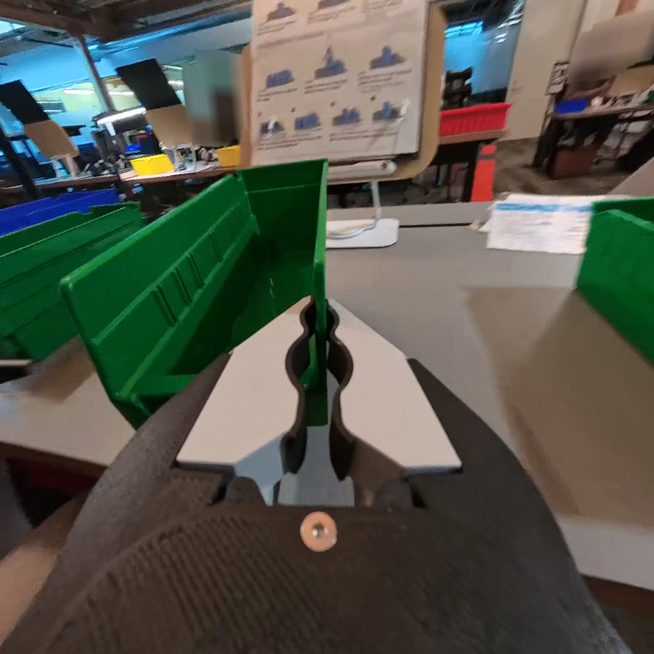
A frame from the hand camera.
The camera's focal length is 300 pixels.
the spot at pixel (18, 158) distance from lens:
48.9 in
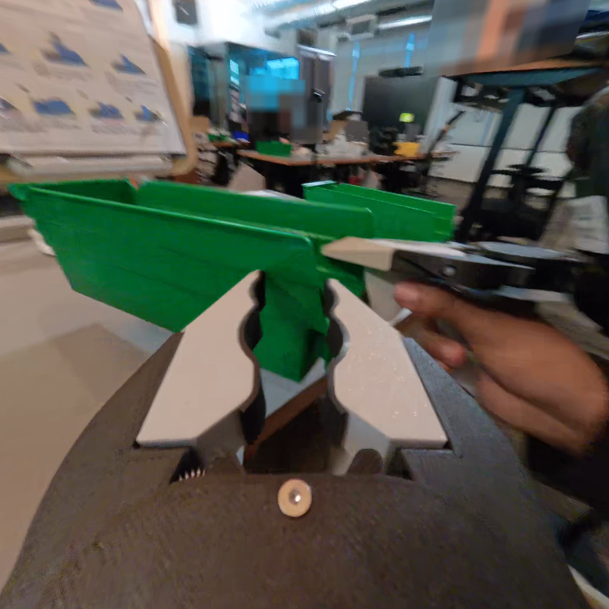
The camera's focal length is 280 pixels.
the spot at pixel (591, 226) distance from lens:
6.1 in
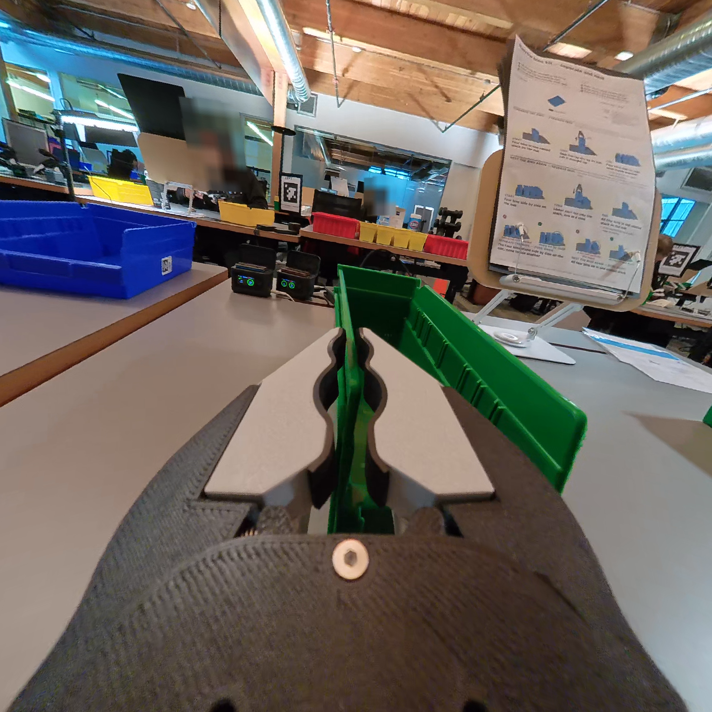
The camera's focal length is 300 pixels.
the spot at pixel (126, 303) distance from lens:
17.5 in
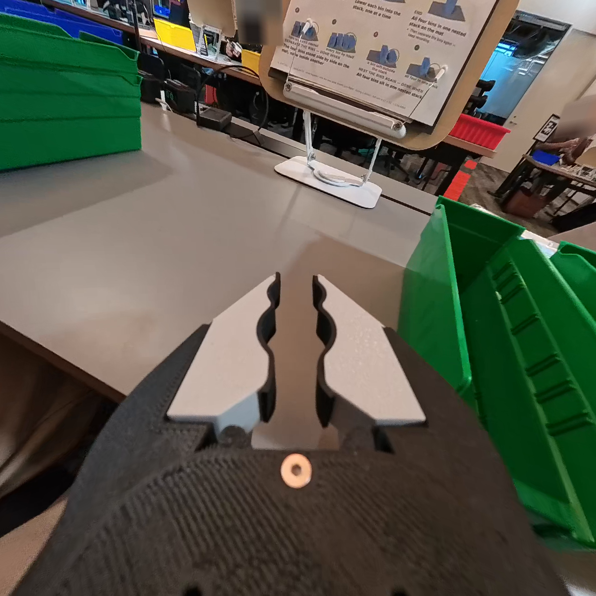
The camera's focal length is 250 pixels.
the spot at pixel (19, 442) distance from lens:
9.9 in
